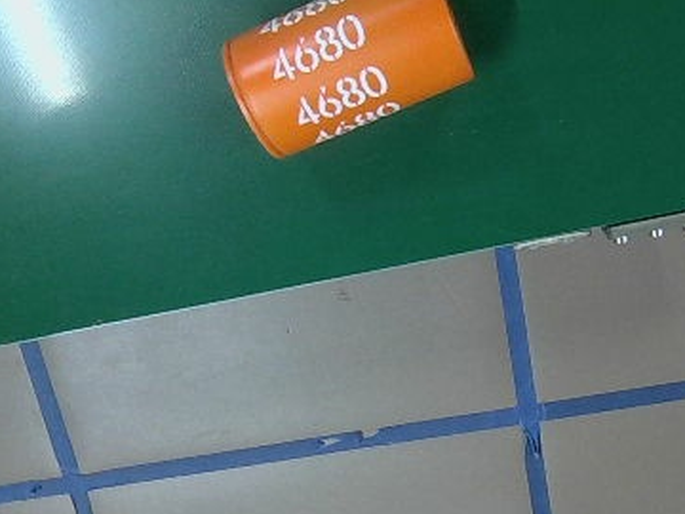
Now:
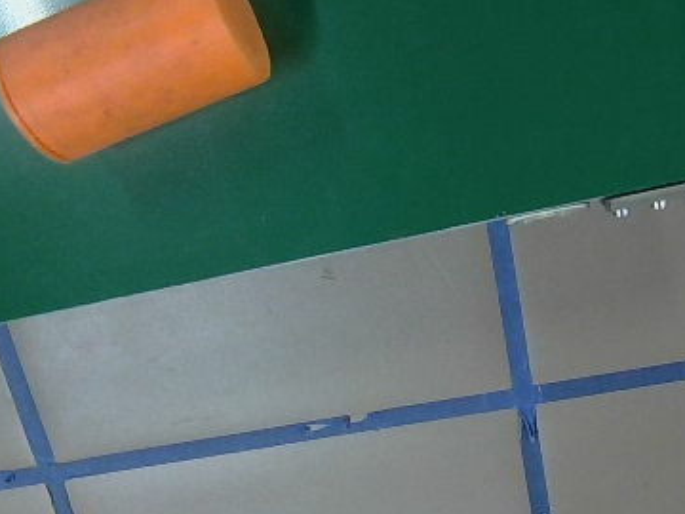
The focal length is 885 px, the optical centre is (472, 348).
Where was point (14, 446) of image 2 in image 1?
[41, 457]
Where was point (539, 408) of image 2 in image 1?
[543, 425]
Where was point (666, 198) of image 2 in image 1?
[664, 227]
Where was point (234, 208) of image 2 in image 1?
[259, 233]
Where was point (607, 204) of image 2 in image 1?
[608, 232]
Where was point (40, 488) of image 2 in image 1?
[65, 498]
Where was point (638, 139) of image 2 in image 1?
[637, 172]
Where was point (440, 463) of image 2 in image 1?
[448, 477]
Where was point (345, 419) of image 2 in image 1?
[357, 434]
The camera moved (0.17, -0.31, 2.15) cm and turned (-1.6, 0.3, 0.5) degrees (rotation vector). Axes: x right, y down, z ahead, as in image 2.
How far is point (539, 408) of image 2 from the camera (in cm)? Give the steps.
Same point in image 1: (543, 425)
Lens distortion: small
Without the rotation = (543, 425) rotated by (1.6, -0.3, -0.5) degrees = (539, 400)
Parallax in y = 400 - 408 = -8 px, too small to triangulate
Estimated depth ≈ 44.2 cm
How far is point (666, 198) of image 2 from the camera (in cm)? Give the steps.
Same point in image 1: (664, 227)
Lens distortion: small
Without the rotation = (664, 227) rotated by (1.6, -0.3, -0.5) degrees = (659, 200)
Parallax in x = 659 - 666 = -7 px, too small to triangulate
Estimated depth ≈ 33.7 cm
